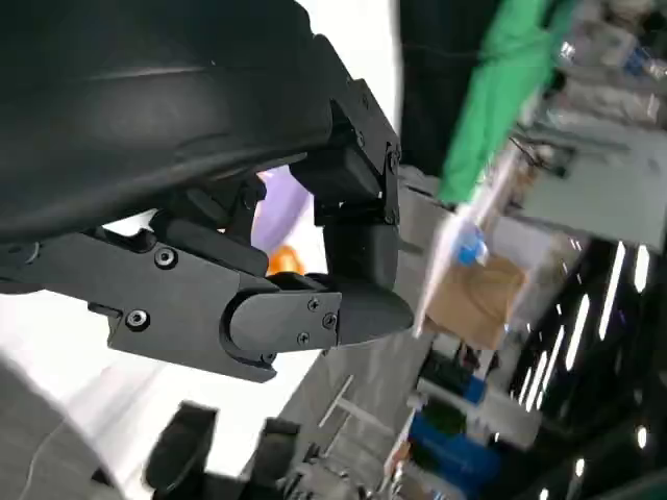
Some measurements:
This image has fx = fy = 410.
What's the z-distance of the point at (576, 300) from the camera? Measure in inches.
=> The point at (576, 300) sits about 170.1 in away.
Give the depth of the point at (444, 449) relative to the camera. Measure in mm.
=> About 4270 mm.
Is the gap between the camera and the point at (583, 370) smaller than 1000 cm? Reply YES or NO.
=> YES
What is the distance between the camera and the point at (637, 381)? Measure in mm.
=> 3496 mm from the camera.
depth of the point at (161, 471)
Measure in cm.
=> 20.9 cm or so.
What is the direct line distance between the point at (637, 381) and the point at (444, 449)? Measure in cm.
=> It comes to 191.4 cm.
